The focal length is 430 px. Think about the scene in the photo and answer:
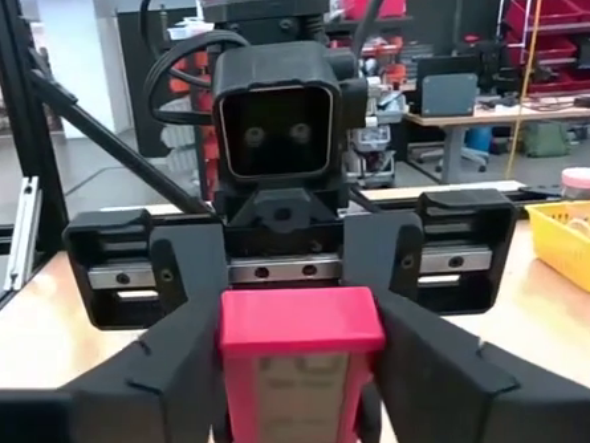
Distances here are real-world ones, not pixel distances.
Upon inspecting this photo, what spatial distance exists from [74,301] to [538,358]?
0.43 metres

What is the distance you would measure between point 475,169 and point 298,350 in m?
3.88

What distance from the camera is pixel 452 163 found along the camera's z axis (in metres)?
2.48

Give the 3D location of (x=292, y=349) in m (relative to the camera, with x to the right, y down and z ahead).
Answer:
(-0.001, 0.026, 0.088)

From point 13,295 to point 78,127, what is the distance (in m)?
0.22

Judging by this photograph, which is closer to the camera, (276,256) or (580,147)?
(276,256)

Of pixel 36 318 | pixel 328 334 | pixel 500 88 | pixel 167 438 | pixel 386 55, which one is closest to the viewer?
pixel 167 438

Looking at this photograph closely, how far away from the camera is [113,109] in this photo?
14.743 feet

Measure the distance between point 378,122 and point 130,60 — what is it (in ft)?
9.54

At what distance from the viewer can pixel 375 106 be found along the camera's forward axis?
83.53 inches

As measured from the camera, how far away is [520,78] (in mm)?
2556

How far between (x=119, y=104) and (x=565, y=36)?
13.813 ft

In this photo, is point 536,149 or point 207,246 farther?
point 536,149

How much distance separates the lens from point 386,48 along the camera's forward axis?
2051mm

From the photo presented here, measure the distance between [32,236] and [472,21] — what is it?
4527mm

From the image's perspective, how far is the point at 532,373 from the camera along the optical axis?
0.07 m

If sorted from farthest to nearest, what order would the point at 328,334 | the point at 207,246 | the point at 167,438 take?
the point at 207,246, the point at 328,334, the point at 167,438

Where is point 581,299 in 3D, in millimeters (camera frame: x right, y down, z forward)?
(266, 73, 426)

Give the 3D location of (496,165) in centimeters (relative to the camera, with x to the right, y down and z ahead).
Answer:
(165.4, -46.4, 374.0)

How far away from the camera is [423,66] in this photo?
6.832ft

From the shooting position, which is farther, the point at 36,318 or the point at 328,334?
the point at 36,318

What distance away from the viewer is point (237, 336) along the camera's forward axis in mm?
88

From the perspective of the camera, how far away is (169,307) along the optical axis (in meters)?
0.17
